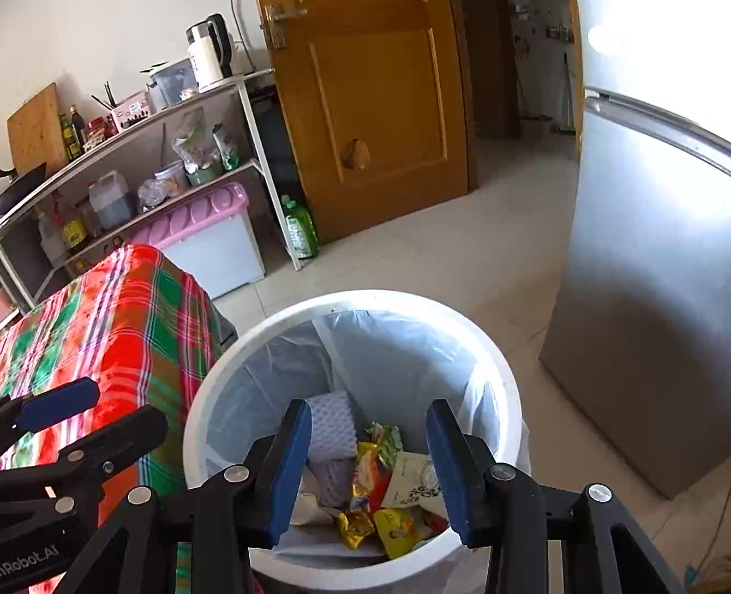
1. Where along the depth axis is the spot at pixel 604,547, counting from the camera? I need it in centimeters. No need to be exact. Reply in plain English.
Measured from the camera, the spot at pixel 604,547 is 4 centimeters away.
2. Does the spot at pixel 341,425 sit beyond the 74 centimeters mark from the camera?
No
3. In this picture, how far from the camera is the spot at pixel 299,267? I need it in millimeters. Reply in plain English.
The camera sees the spot at pixel 299,267 at a depth of 1235 millimeters.
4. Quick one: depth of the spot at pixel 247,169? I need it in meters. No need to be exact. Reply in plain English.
In camera coordinates, the spot at pixel 247,169 has a depth of 1.30 meters.
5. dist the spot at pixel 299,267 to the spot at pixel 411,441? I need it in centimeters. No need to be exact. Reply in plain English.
Between the spot at pixel 299,267 and the spot at pixel 411,441, the distance is 98 centimeters.
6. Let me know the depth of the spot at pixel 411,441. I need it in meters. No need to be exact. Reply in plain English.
The depth of the spot at pixel 411,441 is 0.34 meters.
